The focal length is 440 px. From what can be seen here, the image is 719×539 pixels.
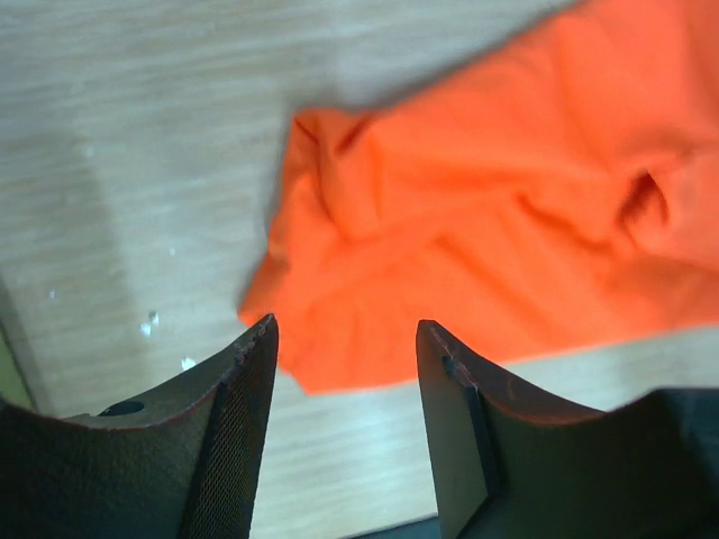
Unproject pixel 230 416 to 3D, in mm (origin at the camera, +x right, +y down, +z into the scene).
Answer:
(-26, 29, 87)

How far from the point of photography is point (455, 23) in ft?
0.833

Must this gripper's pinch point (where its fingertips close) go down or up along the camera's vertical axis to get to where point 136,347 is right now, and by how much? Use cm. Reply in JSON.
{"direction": "down", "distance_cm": 3.4}

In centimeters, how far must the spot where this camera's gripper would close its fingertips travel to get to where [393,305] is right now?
16.4

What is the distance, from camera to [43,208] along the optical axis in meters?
0.258

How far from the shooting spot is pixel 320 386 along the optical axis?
0.321 metres

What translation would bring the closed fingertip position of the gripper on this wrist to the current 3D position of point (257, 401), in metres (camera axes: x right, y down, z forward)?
(-0.023, 0.015, -0.038)

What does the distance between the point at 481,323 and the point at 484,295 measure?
0.022 meters

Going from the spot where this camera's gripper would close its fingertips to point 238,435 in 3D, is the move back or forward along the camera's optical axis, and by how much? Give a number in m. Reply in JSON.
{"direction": "back", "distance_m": 0.056}

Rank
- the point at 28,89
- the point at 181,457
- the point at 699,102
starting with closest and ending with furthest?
the point at 181,457, the point at 28,89, the point at 699,102

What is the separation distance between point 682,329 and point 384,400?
248 mm

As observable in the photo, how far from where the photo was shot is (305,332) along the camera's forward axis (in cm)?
30.5

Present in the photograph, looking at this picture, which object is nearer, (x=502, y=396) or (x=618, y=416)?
(x=618, y=416)

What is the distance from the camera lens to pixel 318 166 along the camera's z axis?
0.247 meters

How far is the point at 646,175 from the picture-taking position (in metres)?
0.299

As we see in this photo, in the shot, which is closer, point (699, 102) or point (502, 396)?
point (502, 396)

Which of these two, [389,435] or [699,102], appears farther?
[389,435]

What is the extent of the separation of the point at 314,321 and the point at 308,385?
2.00 inches

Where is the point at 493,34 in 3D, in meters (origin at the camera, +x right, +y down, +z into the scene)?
(0.079, -0.141, 0.260)

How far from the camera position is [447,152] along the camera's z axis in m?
0.254

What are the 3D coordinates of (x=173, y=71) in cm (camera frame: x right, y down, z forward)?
(-10.3, -11.1, 24.1)

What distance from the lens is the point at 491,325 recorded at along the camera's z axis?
325mm

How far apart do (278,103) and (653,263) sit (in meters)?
0.297

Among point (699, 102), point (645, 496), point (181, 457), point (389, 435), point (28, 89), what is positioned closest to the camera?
point (645, 496)

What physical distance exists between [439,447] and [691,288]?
1.117ft

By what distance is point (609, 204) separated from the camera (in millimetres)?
308

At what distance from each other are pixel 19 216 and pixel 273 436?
0.232 metres
